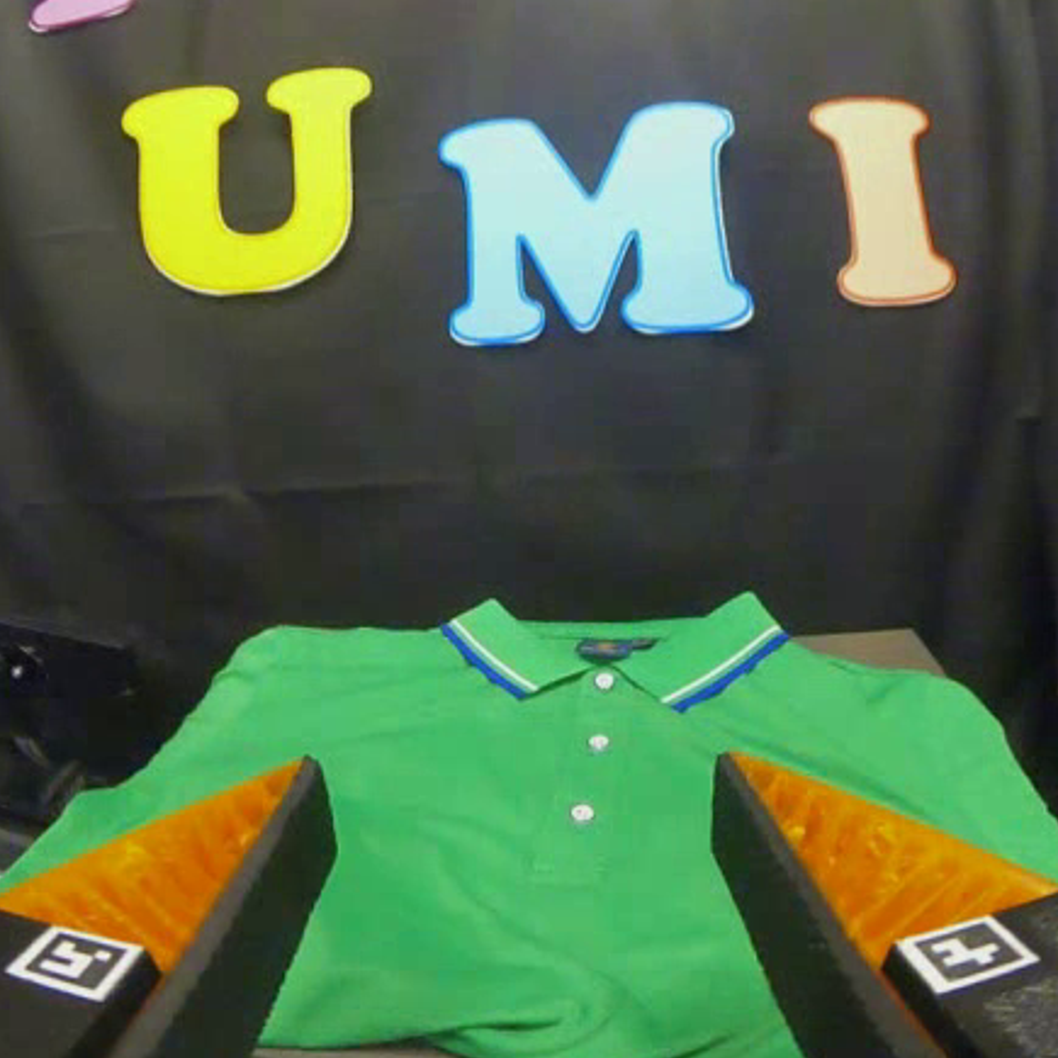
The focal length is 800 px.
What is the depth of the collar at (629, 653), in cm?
40.4
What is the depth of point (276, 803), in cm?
12.6
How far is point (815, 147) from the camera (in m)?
0.86
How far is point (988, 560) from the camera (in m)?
0.92
